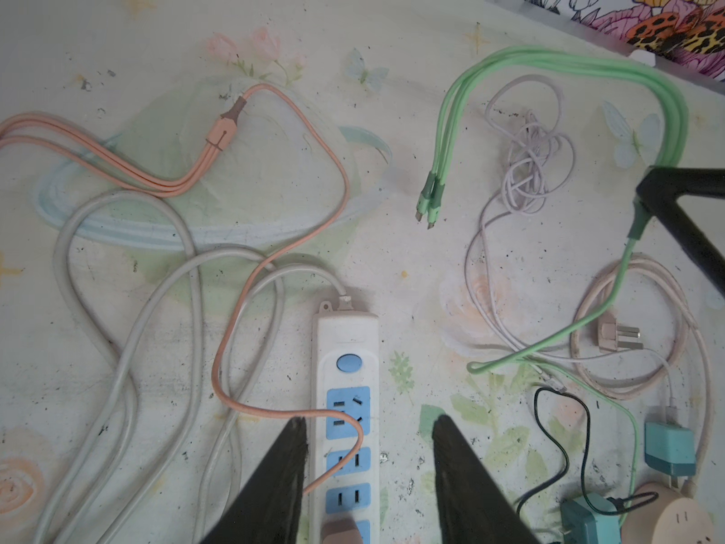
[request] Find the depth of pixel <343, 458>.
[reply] 23.4 cm
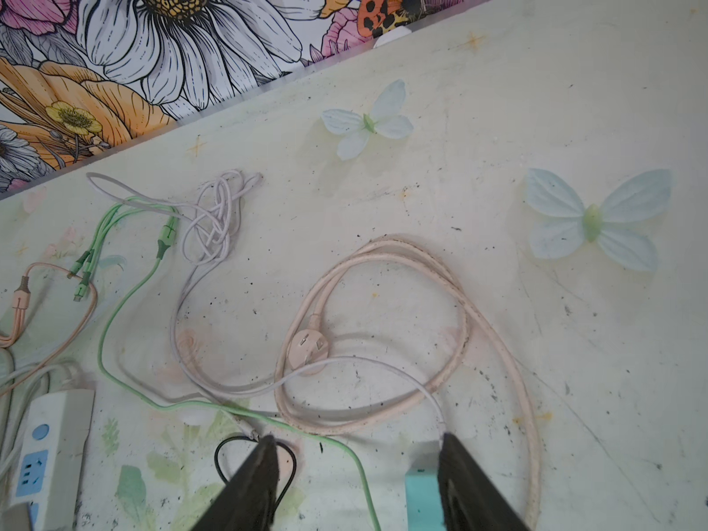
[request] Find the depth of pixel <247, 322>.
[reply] 30.4 cm
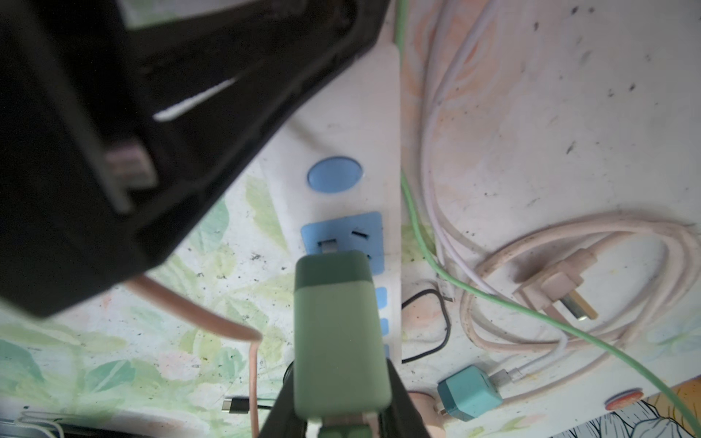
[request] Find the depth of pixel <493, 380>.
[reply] 24.3 cm
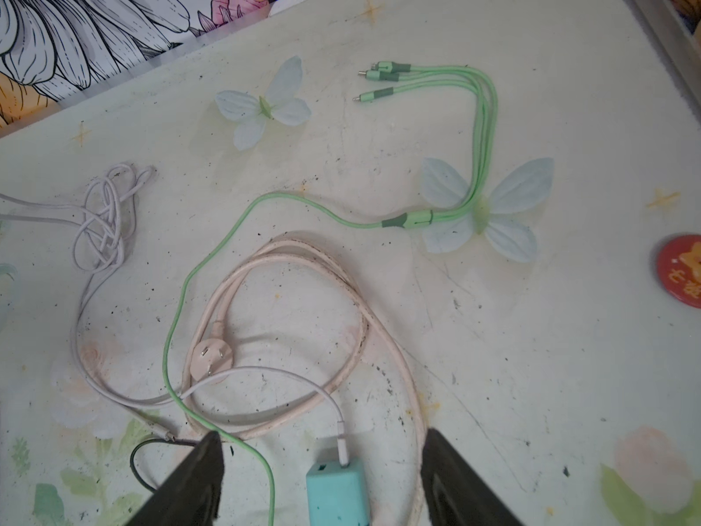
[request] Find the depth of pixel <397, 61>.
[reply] 30.9 cm
